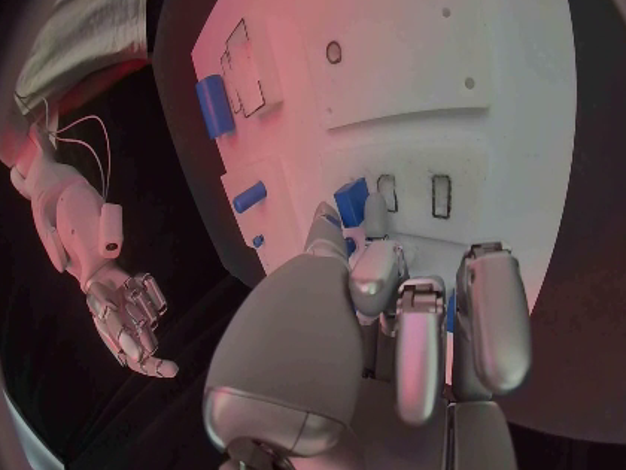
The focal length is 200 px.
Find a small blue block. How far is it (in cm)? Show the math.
Position in the image: (351, 199)
Edges: (339, 209), (366, 199)
Size in the image = √((366 − 339)² + (209 − 199)²) = 29 px
True size ≈ 2.0 cm
Distance from the camera = focal length × true size ÷ size in the image = 200 × 2.0 ÷ 29 = 13.8 cm
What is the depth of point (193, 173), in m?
0.345
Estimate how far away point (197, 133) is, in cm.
26.7
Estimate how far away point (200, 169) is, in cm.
31.6
